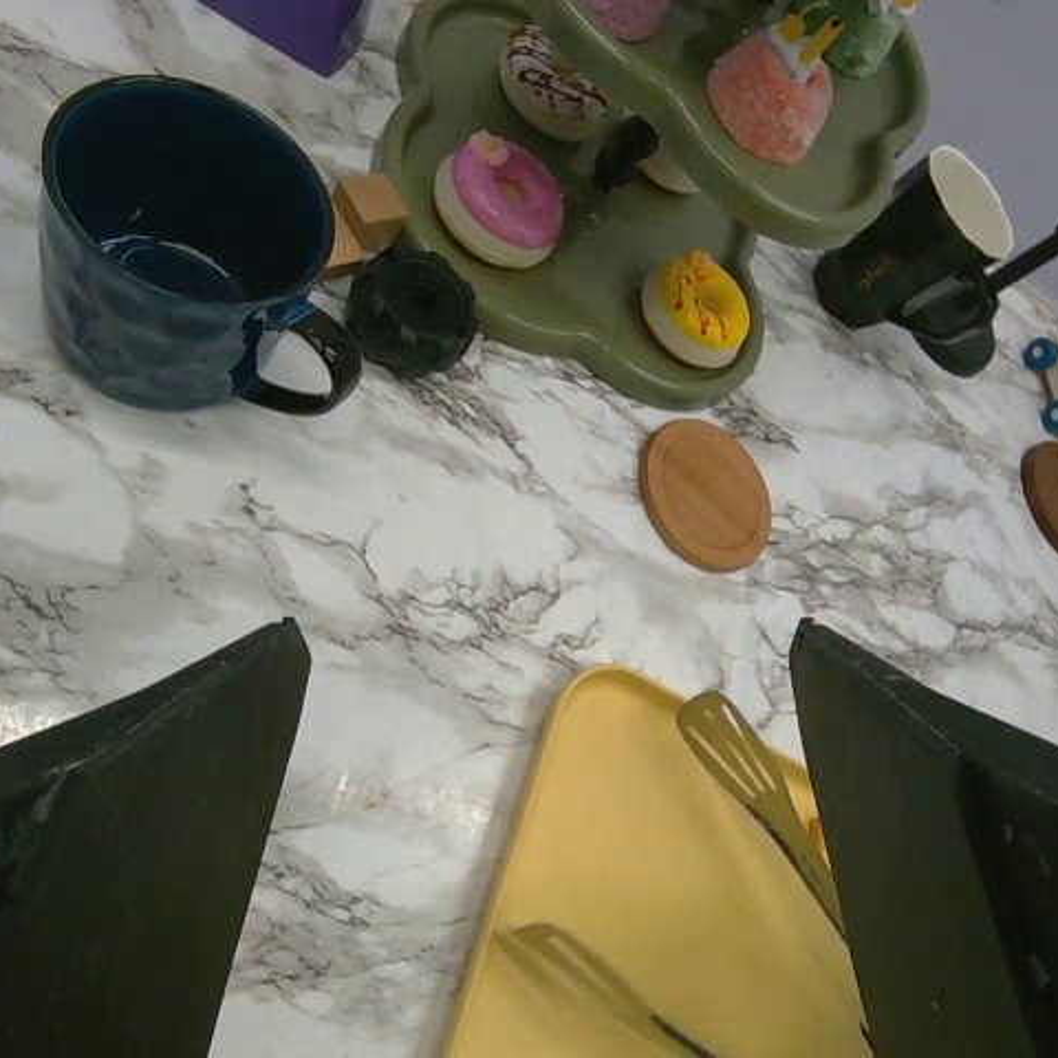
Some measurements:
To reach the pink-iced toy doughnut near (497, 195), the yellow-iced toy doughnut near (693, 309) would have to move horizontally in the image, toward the left.
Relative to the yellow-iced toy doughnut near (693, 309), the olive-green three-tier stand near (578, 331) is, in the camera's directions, 64mm left, 19mm down and 25mm back.
